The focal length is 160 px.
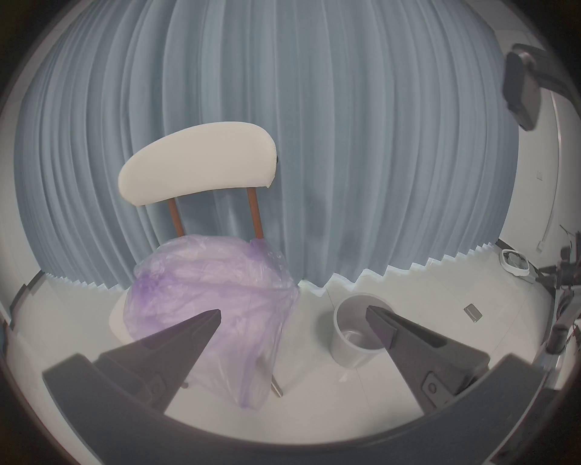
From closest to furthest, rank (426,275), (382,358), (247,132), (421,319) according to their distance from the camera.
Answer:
(247,132)
(382,358)
(421,319)
(426,275)

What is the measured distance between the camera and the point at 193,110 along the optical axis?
1.353 ft

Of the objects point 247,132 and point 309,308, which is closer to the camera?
point 247,132

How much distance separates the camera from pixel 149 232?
53.1 cm

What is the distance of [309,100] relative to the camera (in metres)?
0.443

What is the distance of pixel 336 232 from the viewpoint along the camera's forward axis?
718 mm

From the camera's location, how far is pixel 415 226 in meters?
0.746

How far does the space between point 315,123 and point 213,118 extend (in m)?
0.356

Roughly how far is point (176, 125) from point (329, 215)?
0.683 metres

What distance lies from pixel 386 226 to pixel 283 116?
2.312 ft

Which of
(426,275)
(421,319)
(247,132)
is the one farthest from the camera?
(426,275)

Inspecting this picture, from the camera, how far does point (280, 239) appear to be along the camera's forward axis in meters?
0.668

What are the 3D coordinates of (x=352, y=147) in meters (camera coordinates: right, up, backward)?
(0.251, 0.345, -0.565)

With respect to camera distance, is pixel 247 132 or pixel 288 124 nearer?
pixel 247 132

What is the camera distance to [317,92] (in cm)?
41.9

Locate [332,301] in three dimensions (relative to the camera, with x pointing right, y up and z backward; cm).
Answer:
(21.8, -35.7, -76.8)

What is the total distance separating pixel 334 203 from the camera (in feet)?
2.060

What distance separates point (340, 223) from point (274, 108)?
55.9cm

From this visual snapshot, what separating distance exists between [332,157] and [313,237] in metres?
0.356

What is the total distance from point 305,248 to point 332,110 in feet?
1.959

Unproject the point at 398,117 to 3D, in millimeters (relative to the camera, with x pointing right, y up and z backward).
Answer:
(480, 509, -508)

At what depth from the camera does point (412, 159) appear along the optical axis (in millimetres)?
550

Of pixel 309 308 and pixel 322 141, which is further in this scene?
pixel 309 308
